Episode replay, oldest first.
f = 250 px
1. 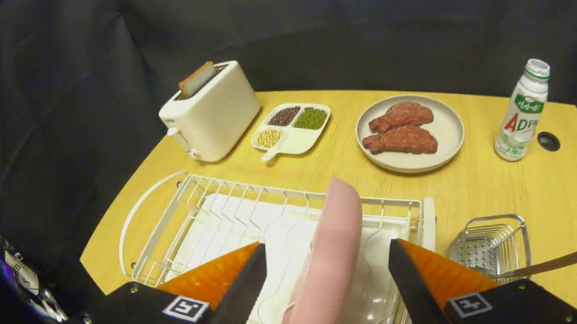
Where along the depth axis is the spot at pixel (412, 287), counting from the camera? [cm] The z-distance from the camera to the spot at pixel (412, 287) is 9.6 centimetres.
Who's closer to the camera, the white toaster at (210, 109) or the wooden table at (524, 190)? Looking at the white toaster at (210, 109) and the wooden table at (524, 190), the camera sits closer to the wooden table.
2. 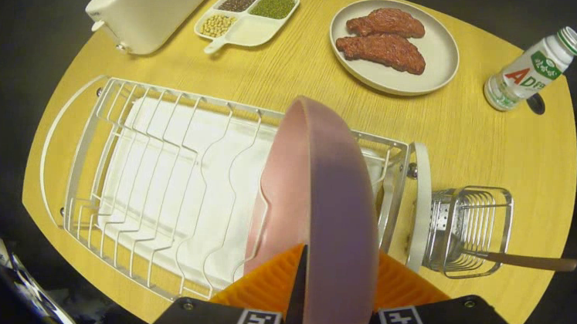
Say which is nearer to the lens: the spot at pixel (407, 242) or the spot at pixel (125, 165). Out of the spot at pixel (407, 242) and the spot at pixel (125, 165), closest to the camera is the spot at pixel (407, 242).
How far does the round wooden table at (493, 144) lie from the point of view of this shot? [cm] The round wooden table at (493, 144) is at a depth of 27.5 centimetres.
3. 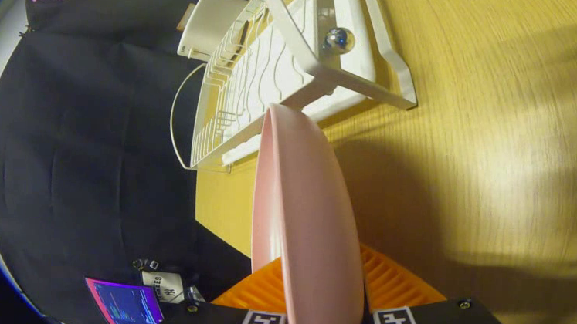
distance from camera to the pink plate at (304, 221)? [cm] The estimated depth of the pink plate at (304, 221) from the camera is 8.3 centimetres.
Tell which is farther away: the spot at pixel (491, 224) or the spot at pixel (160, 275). Depth comparison of the spot at pixel (491, 224) and the spot at pixel (160, 275): the farther is the spot at pixel (160, 275).
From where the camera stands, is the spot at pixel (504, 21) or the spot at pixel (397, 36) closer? Depth-wise, of the spot at pixel (504, 21) and the spot at pixel (397, 36), the nearer is the spot at pixel (504, 21).
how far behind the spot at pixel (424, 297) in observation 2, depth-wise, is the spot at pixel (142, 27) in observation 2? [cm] Subtracting the depth of the spot at pixel (424, 297) in observation 2 from that of the spot at pixel (142, 27) in observation 2 gives 22.3 centimetres.
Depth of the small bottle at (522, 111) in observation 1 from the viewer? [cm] The image puts the small bottle at (522, 111) in observation 1 at a depth of 23.6 centimetres.
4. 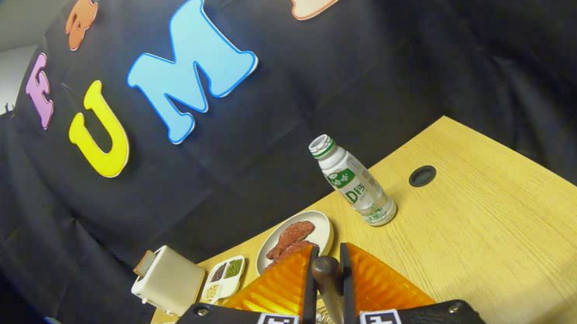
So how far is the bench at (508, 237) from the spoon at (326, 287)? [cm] The actual distance between the bench at (508, 237) and the spoon at (326, 287) is close to 26.0 centimetres.
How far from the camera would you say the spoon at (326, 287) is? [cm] The depth at the spoon at (326, 287) is 10.5 centimetres.
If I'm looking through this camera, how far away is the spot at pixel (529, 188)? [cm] The spot at pixel (529, 188) has a depth from the camera of 22.0 centimetres.
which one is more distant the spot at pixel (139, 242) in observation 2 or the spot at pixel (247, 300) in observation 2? In terms of distance to the camera, between the spot at pixel (139, 242) in observation 2 and the spot at pixel (247, 300) in observation 2 the larger belongs to the spot at pixel (139, 242) in observation 2.
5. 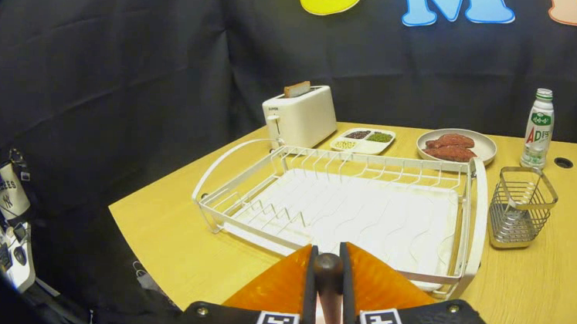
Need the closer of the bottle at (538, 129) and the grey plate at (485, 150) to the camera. For the bottle at (538, 129) versus the grey plate at (485, 150), closer to the camera is the bottle.
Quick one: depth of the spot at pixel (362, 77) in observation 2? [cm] From where the picture was taken, the spot at pixel (362, 77) in observation 2 is about 29.7 centimetres away.
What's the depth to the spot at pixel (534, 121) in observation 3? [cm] The z-distance from the camera to the spot at pixel (534, 121) in observation 3 is 8.3 centimetres.
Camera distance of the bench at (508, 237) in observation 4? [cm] The bench at (508, 237) in observation 4 appears at a camera distance of 20.3 centimetres.
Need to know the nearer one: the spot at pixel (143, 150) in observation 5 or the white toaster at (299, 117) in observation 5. The spot at pixel (143, 150) in observation 5 and the white toaster at (299, 117) in observation 5 differ in depth, and the closer of them is the white toaster at (299, 117) in observation 5.
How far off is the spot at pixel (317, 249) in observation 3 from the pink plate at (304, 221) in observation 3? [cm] The estimated distance from the spot at pixel (317, 249) in observation 3 to the pink plate at (304, 221) in observation 3 is 1.2 centimetres.
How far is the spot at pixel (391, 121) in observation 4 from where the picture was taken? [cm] The depth of the spot at pixel (391, 121) in observation 4 is 58.8 centimetres.
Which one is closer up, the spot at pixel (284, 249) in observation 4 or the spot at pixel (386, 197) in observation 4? Comparing how far the spot at pixel (284, 249) in observation 4 and the spot at pixel (386, 197) in observation 4 are from the camera, the nearer is the spot at pixel (386, 197) in observation 4.
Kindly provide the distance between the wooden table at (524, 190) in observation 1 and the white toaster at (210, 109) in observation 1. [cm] In the real scene, the wooden table at (524, 190) in observation 1 and the white toaster at (210, 109) in observation 1 are separated by 60.4 centimetres, point to point.
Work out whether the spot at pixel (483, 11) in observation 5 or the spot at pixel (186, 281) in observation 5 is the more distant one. Of the pair the spot at pixel (483, 11) in observation 5 and the spot at pixel (186, 281) in observation 5, the one farther out is the spot at pixel (483, 11) in observation 5.
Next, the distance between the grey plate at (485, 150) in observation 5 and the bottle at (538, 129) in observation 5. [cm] A string stretched from the grey plate at (485, 150) in observation 5 to the bottle at (538, 129) in observation 5 would measure 16.5 centimetres.
